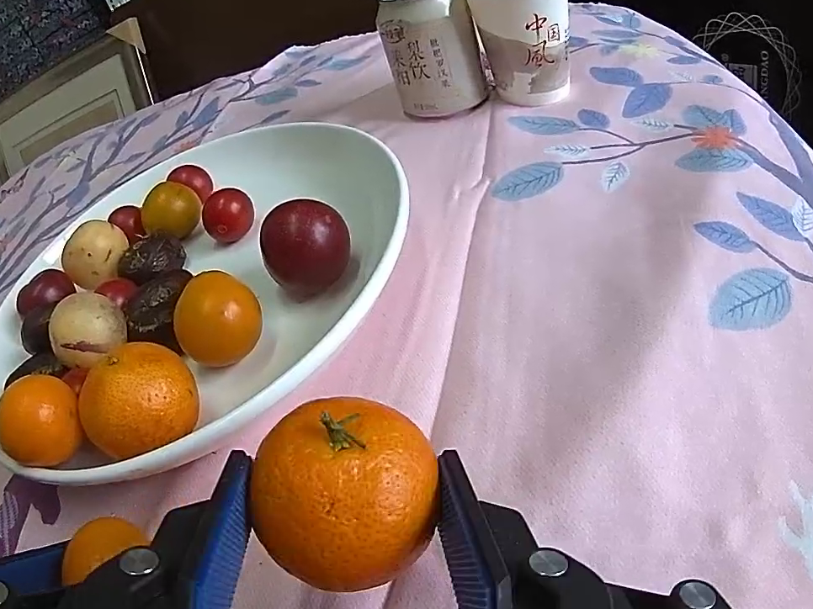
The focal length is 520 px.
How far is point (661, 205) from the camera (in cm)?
19.9
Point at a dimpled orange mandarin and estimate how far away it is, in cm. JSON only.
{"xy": [342, 492], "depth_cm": 10.0}
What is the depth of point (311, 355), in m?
0.167
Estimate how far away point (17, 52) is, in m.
1.144
